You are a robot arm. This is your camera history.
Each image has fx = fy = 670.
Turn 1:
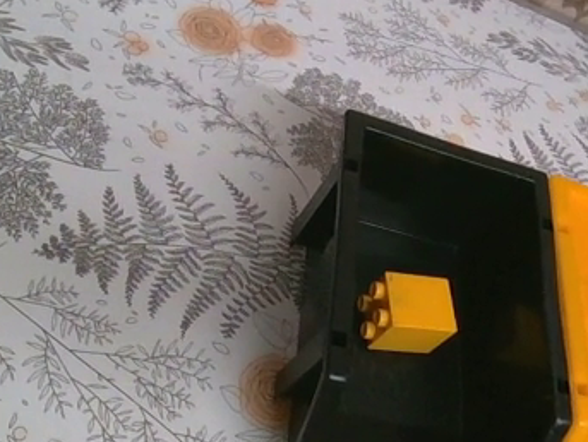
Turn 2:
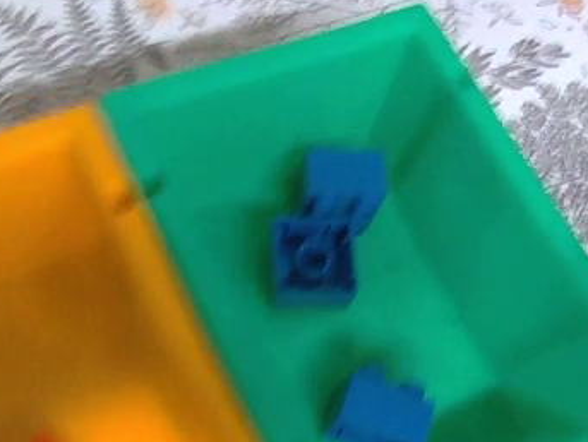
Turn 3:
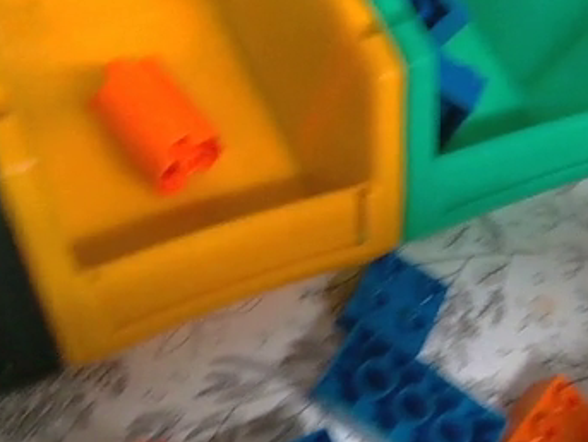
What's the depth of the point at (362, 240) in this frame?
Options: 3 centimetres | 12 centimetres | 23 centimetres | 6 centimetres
23 centimetres
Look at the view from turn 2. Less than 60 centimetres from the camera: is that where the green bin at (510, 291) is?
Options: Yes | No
Yes
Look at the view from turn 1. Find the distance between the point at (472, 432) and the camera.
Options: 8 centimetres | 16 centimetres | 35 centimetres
35 centimetres
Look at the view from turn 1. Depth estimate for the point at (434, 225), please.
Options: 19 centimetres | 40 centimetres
40 centimetres
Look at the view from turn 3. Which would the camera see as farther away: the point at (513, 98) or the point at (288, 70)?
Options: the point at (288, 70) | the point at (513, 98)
the point at (513, 98)
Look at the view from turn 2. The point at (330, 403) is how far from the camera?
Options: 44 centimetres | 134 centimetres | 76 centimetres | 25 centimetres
25 centimetres
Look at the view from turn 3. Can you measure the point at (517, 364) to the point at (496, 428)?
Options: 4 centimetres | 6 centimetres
4 centimetres
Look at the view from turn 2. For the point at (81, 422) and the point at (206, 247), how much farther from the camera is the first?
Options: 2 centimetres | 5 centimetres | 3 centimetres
5 centimetres
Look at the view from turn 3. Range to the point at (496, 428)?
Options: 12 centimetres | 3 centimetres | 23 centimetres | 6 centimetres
23 centimetres
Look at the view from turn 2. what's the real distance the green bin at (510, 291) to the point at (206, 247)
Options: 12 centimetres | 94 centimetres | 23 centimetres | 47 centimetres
12 centimetres
